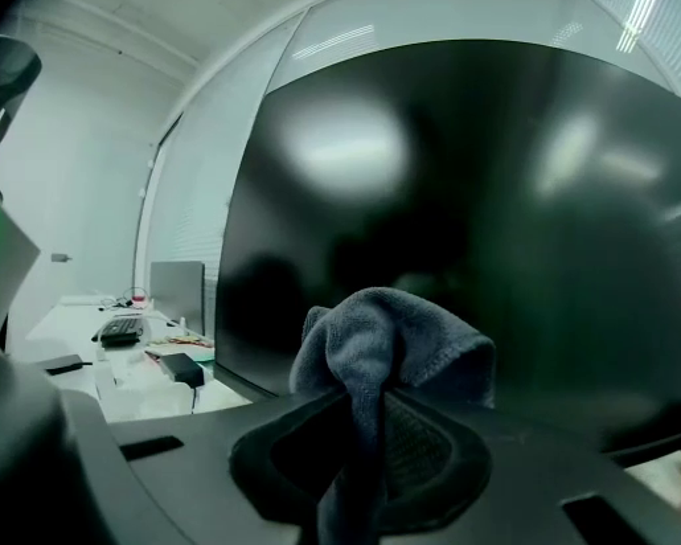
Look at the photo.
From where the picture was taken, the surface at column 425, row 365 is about 85 mm away.
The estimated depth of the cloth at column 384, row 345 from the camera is 92 mm.
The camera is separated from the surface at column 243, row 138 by 595 mm.
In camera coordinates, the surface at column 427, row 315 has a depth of 91 mm.
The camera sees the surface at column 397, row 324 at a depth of 96 mm.
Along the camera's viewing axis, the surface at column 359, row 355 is 92 mm out.
